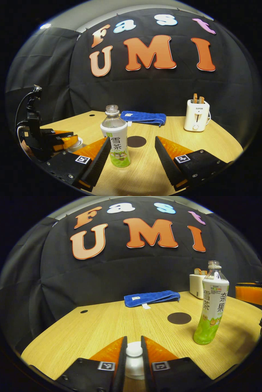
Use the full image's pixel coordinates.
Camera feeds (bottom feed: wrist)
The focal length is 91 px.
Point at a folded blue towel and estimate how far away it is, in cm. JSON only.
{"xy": [151, 298], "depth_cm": 55.8}
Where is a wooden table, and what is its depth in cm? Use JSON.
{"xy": [98, 323], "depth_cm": 37.4}
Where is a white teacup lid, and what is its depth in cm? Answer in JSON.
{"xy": [134, 363], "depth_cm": 8.5}
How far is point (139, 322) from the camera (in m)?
0.347
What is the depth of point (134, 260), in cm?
54.1
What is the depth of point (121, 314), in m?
0.456
